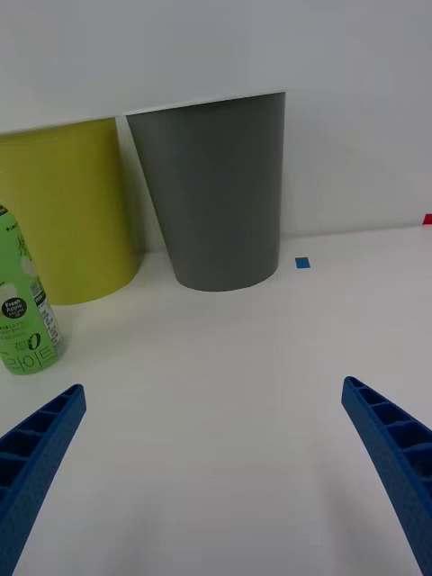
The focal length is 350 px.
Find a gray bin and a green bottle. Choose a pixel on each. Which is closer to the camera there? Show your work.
Gray bin: pixel (215, 189), depth ≈ 40.2 cm
Green bottle: pixel (29, 333), depth ≈ 34.8 cm
Comparison: 34.8 < 40.2
Closer: green bottle
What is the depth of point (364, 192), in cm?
57.1
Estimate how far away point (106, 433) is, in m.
0.286
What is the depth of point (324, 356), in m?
0.336
